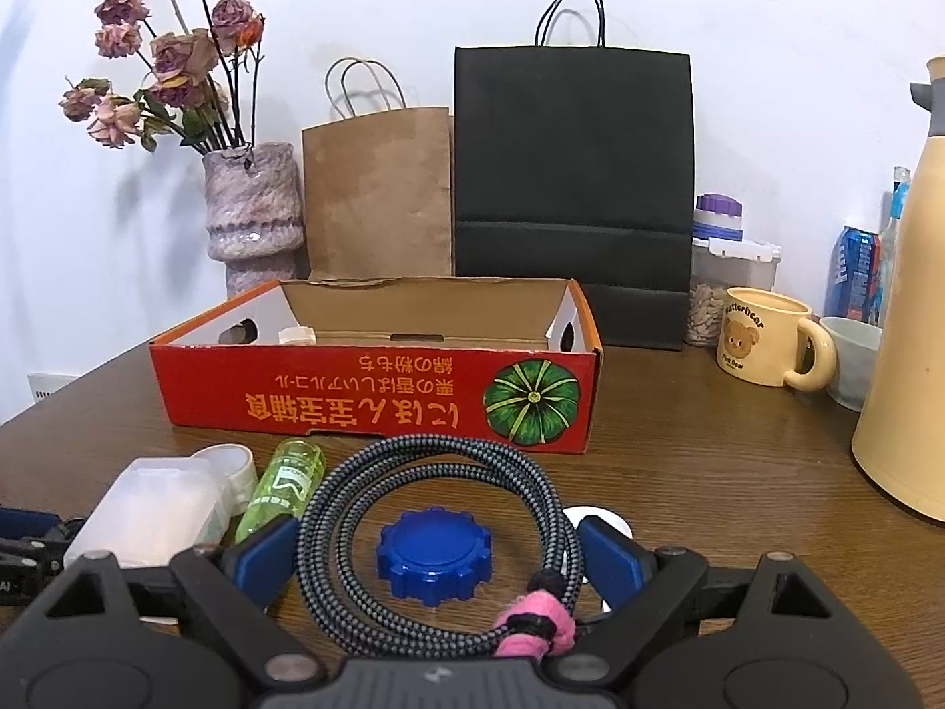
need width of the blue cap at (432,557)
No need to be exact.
About 5 cm.
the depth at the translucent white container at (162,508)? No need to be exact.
About 21 cm.
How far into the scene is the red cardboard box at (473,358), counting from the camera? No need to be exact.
About 29 cm.
